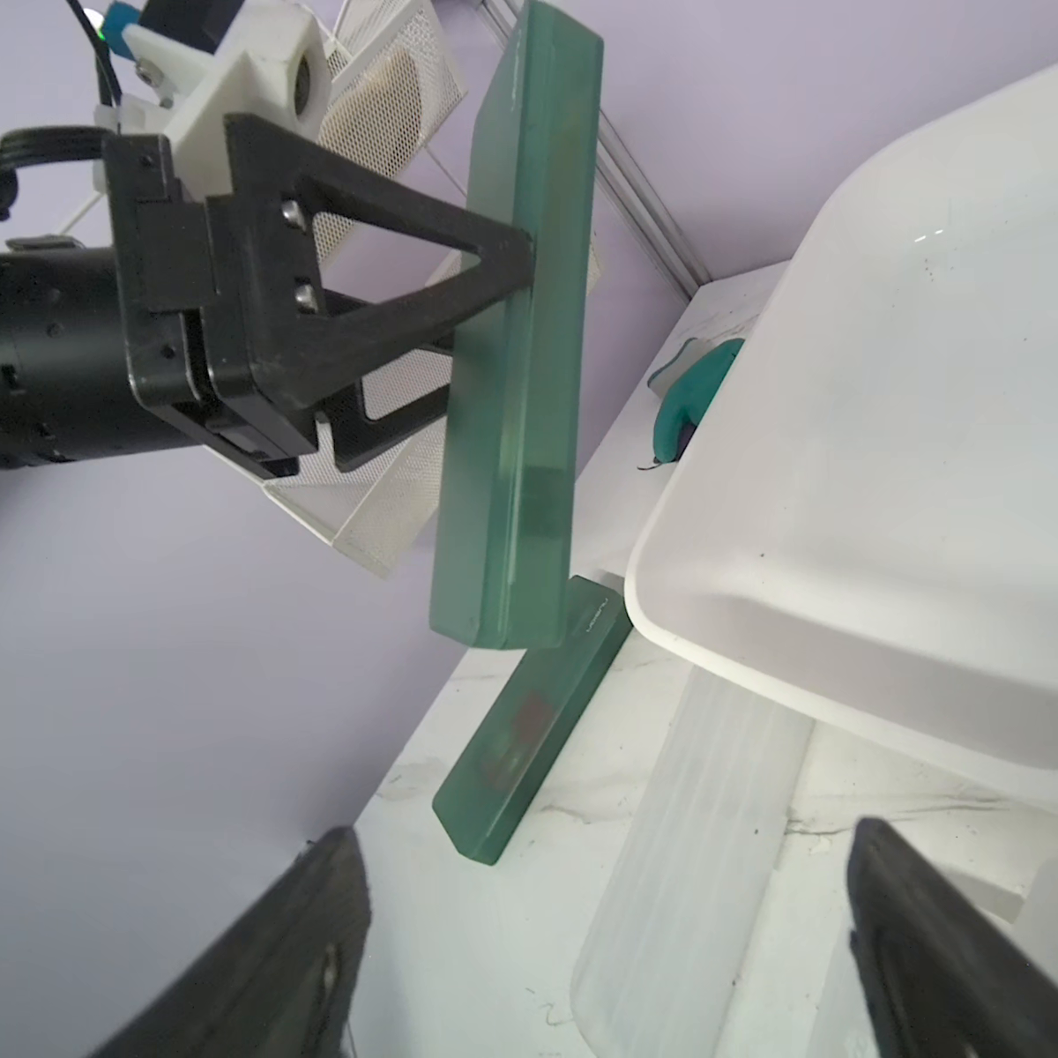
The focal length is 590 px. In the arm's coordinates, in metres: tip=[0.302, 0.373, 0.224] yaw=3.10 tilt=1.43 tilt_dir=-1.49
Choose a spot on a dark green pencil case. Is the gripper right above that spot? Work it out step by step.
Dark green pencil case: at (523, 411)
Spot straight below the gripper: below the picture
Error right in the picture ≈ -0.009 m
Error up in the picture ≈ 0.113 m
Picture right, in the arm's axes = (cos(yaw), sin(yaw)) = (cos(3.10), sin(3.10)) = (-0.999, 0.042)
Picture up, in the arm's axes = (-sin(yaw), cos(yaw)) = (-0.042, -0.999)
Move = error right × picture right + error up × picture up = -0.009 × (-0.999, 0.042) + 0.113 × (-0.042, -0.999) = (0.004, -0.113) m
New position = tip + move = (0.302, 0.373) + (0.004, -0.113) = (0.306, 0.260) m
Distance to move = √(0.004² + (-0.113)²) = 0.113 m
Lined up (within 0.02 m)? 0.113 ≥ 0.02, so no
